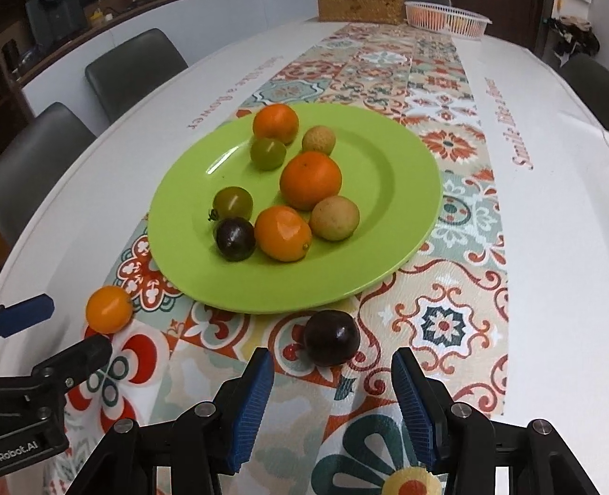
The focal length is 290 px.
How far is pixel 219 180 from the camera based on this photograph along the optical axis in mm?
239

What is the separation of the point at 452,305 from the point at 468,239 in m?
0.05

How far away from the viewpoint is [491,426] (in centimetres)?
5.6

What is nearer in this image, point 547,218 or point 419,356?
point 419,356

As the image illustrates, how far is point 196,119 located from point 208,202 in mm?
198

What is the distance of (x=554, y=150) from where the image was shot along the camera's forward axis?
236mm

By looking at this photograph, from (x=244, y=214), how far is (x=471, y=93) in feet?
1.18

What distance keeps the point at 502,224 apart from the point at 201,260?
0.21 m

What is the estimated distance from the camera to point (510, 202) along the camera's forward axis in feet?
0.63

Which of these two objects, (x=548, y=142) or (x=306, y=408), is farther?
(x=548, y=142)

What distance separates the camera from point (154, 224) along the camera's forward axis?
7.83 inches

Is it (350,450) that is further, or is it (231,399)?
(350,450)

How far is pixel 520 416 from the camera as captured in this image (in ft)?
0.34

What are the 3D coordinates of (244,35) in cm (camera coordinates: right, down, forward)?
(-38.1, -125.4, 135.2)

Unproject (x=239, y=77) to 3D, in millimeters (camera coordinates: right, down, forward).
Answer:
(-116, -290, 426)

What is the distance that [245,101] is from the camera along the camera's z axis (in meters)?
0.35

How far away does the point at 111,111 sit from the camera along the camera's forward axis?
0.74 m

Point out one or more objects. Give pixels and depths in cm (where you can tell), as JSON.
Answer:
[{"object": "woven box", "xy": [360, 8]}, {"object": "orange tomato", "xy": [109, 309], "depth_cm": 15.8}, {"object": "green plate", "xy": [399, 186], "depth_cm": 19.4}, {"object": "dark plum", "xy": [331, 337], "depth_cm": 13.1}, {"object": "white mesh basket", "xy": [446, 17]}]
